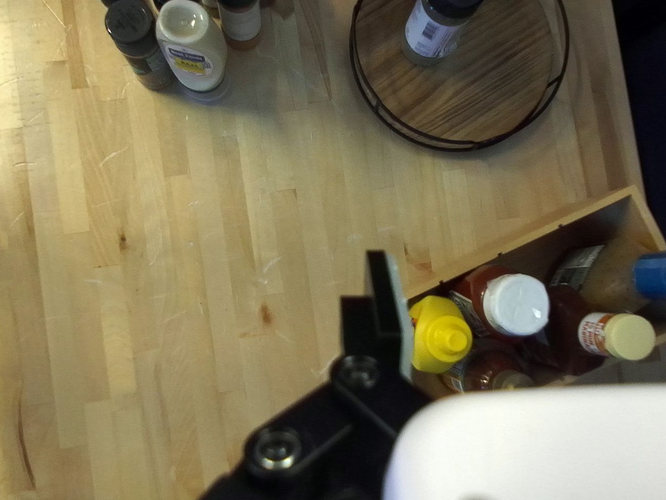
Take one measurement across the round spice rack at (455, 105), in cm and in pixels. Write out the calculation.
Real span ≈ 24.4 cm
Edge pixels: (353, 71), (565, 71)
Apparent span = 565 - 353 = 212 px
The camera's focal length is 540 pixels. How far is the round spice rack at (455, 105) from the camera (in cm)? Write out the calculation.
Depth = focal length × real span / apparent span = 540 × 24.4 / 212 = 62.2 cm
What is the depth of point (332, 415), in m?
0.111
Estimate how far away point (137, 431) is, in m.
0.576
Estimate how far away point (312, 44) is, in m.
0.618
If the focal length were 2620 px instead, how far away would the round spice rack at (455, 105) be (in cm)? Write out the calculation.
Depth = focal length × real span / apparent span = 2620 × 24.4 / 212 = 301.5 cm
